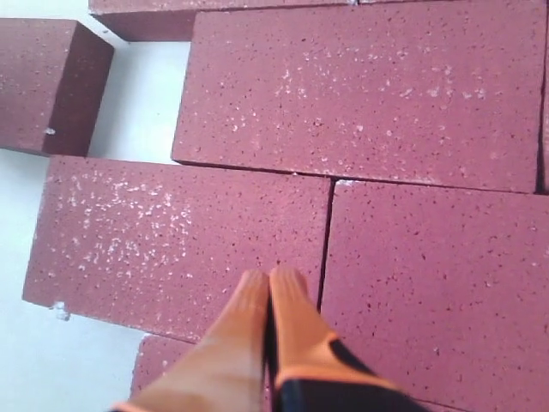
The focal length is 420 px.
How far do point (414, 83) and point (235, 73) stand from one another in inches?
4.96

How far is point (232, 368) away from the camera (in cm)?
7.0

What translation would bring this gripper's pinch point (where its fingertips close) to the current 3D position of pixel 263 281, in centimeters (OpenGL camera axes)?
(-0.2, 0.8, 1.4)

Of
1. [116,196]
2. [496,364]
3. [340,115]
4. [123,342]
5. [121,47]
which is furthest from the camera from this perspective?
[121,47]

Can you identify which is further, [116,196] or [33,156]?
[33,156]

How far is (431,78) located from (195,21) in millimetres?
183

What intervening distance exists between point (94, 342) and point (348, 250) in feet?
0.818

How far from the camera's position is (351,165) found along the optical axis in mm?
269

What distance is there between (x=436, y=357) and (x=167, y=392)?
0.211m

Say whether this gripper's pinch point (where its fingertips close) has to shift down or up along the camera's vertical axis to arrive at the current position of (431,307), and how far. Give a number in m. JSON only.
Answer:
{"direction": "down", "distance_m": 0.036}

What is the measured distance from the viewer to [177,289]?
29.7cm

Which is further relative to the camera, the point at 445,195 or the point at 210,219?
the point at 210,219

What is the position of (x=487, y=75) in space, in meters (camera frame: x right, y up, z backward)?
(0.126, 0.066, -0.251)

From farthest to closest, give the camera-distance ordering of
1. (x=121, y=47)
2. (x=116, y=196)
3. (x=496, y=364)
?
(x=121, y=47)
(x=116, y=196)
(x=496, y=364)

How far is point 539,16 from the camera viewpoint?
248 millimetres

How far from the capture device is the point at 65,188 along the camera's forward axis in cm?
34.5

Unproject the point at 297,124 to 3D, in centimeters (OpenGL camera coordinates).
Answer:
(1.6, 4.3, -28.7)

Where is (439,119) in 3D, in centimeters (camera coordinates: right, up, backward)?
(10.0, 4.1, -25.6)

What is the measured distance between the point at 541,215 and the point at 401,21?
5.65 inches

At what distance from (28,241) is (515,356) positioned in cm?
41.6

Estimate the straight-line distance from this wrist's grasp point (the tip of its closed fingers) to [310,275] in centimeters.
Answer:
15.0

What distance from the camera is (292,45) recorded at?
0.298 meters

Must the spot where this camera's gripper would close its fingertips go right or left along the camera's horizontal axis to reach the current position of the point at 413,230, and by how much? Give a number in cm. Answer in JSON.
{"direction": "right", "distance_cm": 8.3}

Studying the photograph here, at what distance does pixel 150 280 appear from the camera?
30.5 centimetres

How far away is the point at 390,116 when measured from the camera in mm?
266

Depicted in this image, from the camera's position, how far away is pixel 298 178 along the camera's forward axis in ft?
0.916

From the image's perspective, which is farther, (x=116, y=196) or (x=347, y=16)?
(x=116, y=196)
